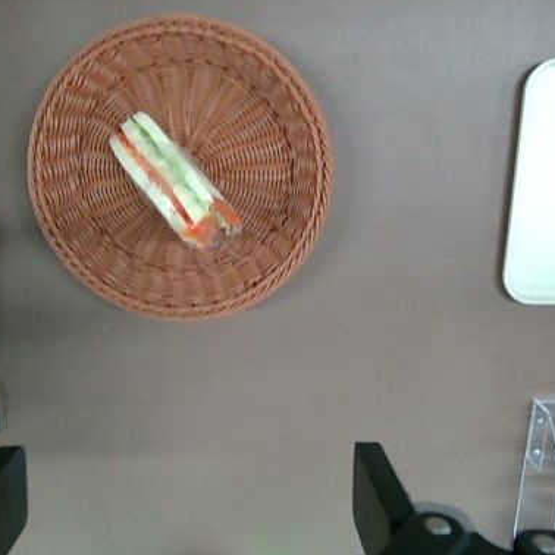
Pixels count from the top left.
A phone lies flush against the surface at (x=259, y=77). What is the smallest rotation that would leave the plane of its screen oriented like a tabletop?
54 degrees
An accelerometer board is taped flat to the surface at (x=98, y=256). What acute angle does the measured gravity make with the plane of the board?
38 degrees
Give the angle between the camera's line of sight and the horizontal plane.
73 degrees
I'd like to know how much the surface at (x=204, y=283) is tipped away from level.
42 degrees
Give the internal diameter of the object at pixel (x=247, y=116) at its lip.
27 centimetres
